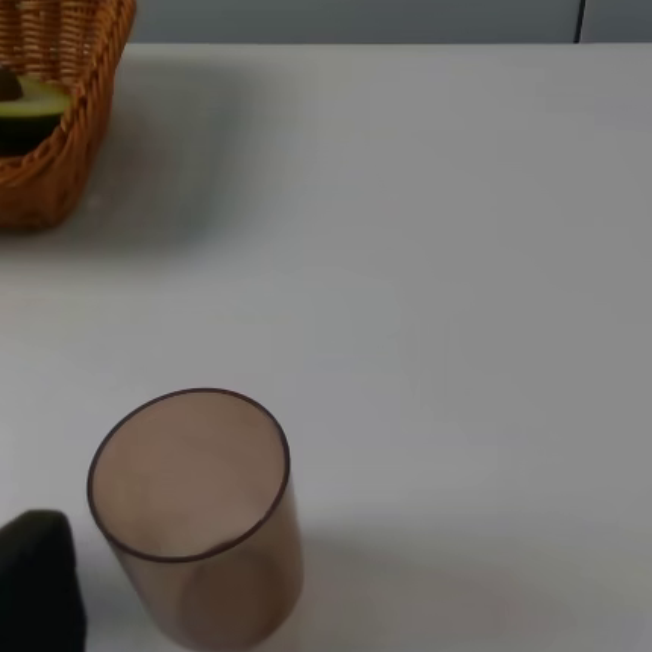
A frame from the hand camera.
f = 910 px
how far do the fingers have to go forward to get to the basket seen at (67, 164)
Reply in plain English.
381 millimetres ahead.
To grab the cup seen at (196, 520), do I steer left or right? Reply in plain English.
Pretty sure it's left.
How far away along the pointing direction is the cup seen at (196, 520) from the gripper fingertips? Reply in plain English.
That'd be 217 millimetres.
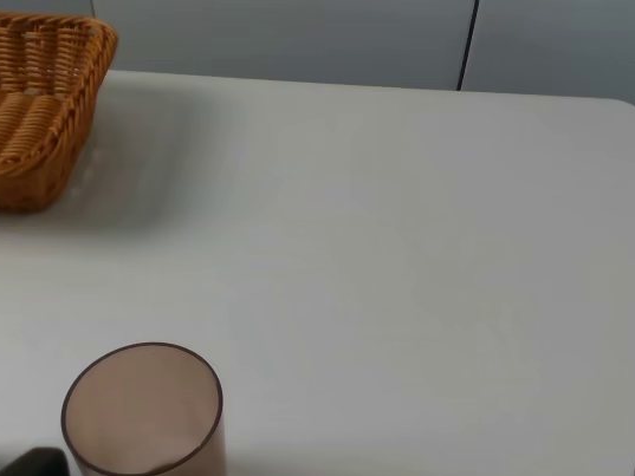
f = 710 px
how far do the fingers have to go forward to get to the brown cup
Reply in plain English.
218 millimetres ahead.
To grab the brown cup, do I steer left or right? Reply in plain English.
Pretty sure it's left.
